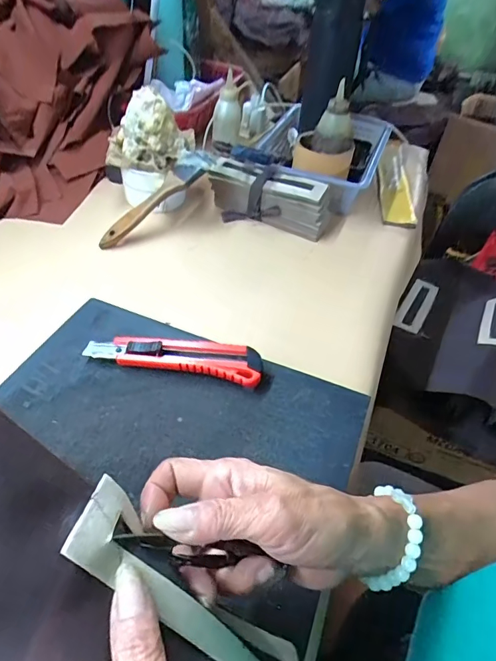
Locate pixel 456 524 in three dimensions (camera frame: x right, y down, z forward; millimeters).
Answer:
(122, 114, 254)

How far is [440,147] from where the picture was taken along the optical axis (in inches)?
55.99

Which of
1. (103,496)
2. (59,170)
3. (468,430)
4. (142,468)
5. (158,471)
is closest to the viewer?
(103,496)

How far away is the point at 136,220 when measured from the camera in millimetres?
523

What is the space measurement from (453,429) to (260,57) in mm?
1480

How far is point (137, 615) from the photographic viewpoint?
16.6cm

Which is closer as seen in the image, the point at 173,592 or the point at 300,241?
the point at 173,592

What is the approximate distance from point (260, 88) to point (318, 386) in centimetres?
62.3

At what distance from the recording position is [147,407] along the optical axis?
0.363 m

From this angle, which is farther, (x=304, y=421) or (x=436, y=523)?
(x=304, y=421)

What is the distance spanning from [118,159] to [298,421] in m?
0.395

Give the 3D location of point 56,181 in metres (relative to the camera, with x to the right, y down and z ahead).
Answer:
(-0.275, -0.214, 0.622)

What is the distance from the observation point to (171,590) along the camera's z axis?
18.6 cm

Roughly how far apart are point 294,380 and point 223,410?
2.79 inches

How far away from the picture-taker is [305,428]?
0.354m

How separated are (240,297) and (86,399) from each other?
0.295 meters

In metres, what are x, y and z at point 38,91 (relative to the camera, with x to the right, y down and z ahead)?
(-0.291, -0.332, 0.602)

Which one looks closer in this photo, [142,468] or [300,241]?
[142,468]

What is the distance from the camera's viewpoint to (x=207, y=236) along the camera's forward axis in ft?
1.859

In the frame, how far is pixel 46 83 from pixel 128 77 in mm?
115

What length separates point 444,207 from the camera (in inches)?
64.96

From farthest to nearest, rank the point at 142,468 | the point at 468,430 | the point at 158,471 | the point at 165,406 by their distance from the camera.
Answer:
the point at 468,430, the point at 165,406, the point at 142,468, the point at 158,471

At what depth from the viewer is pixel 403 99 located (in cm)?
167.8
